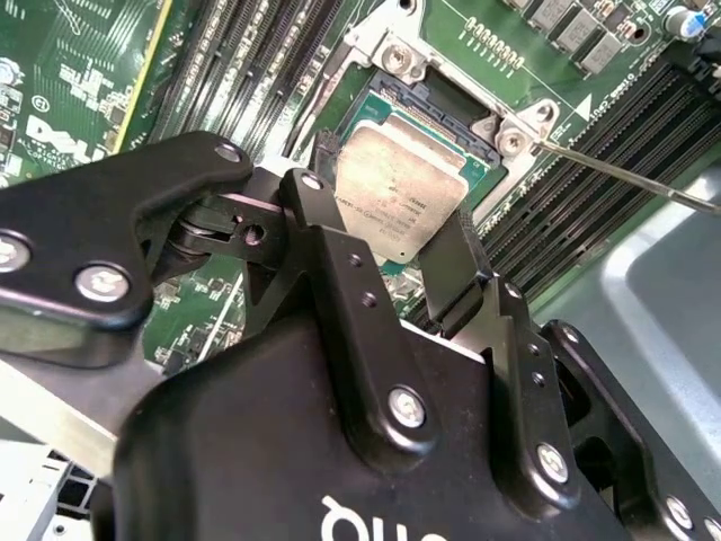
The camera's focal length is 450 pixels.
relative depth the cpu at (400, 192) wrt the thin metal lever rod at (632, 179) (mm)	37
pixel (50, 260) distance to camera (mm)	61
point-to-point distance pixel (292, 260)–the thin metal lever rod at (632, 179) (mm)	88
distance from camera to pixel (525, 516) (mm)	69
